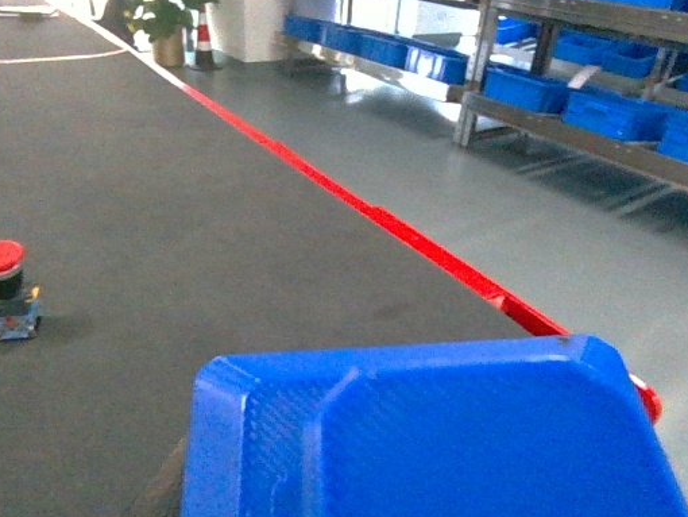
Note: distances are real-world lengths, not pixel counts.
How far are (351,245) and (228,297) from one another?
17.3cm

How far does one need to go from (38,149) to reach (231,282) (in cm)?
47.8

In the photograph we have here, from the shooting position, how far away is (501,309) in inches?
22.41

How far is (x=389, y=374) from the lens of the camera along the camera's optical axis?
69 mm

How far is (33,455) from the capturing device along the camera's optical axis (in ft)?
1.155

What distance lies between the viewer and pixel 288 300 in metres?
0.533

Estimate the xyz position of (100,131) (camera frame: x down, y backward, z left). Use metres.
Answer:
(-0.211, -0.902, 0.405)

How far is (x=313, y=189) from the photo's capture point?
771mm

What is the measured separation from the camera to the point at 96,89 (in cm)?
109.3

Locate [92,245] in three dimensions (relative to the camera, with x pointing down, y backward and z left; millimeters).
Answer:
(-15, -591, 276)

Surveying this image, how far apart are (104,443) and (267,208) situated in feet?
1.301

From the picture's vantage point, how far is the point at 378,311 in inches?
20.84

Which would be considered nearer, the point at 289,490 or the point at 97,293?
the point at 289,490

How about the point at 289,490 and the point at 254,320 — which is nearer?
the point at 289,490

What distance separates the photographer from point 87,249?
1.917 ft

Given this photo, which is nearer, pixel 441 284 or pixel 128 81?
pixel 441 284

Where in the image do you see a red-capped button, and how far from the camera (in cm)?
(2, 290), 42.0 cm

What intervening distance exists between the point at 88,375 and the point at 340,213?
15.04 inches
